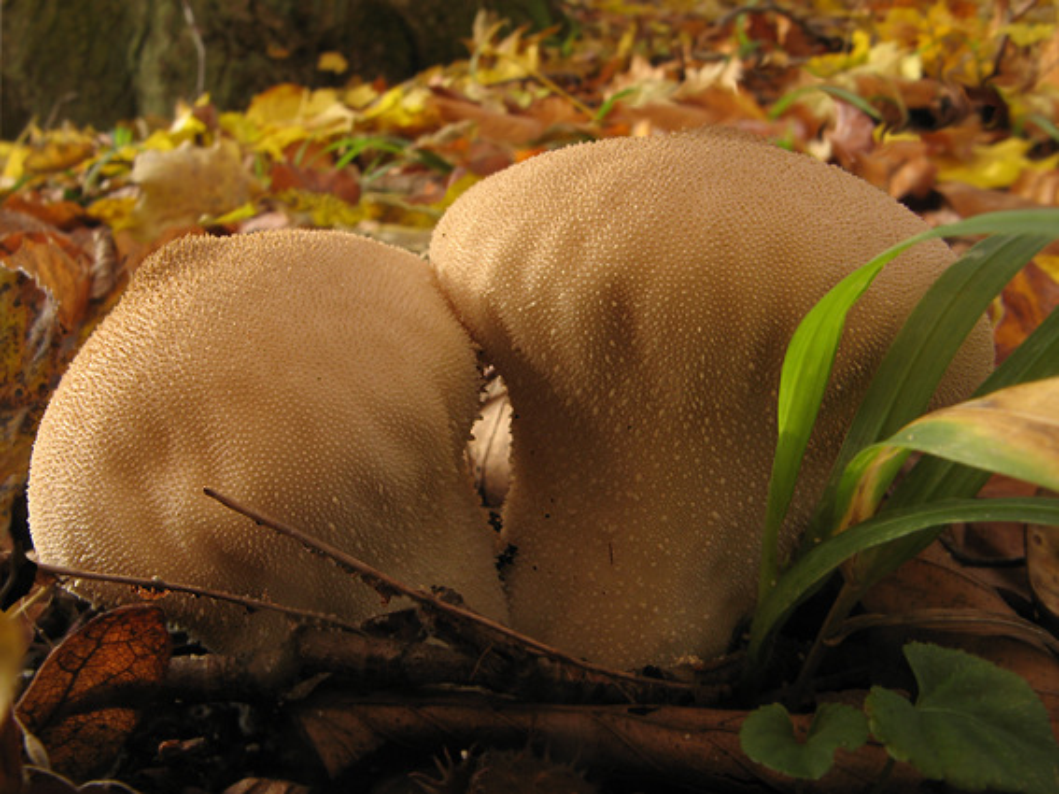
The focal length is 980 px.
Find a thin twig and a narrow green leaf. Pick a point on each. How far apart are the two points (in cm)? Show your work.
Thin twig: pixel (424, 596), depth ≈ 11.2 cm
Narrow green leaf: pixel (925, 352), depth ≈ 11.2 cm
Gap across the image ≈ 6.3 cm
Depth gap = 11.2 - 11.2 = 0.0 cm
Straight-line distance = √(gap across the image² + depth gap²) = √(6.3² + 0.0²) = 6.3 cm
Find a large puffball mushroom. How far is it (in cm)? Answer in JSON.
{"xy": [665, 370], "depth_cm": 11.9}
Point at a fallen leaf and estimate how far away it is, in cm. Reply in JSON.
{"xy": [96, 688], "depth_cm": 10.6}
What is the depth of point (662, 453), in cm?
12.4
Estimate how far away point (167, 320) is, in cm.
11.6
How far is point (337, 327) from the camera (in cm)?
11.8
